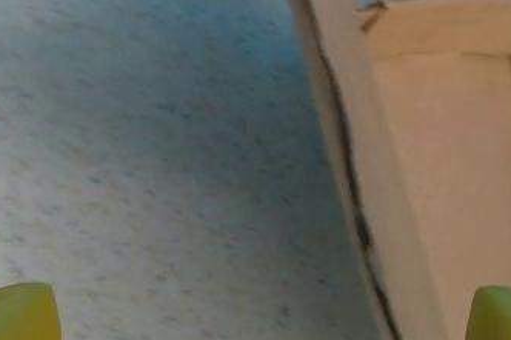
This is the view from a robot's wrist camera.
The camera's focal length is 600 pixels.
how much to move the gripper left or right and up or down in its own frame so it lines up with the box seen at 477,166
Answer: 5.4 inches right; 5.6 inches down
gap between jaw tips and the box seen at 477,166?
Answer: approx. 12.8 inches
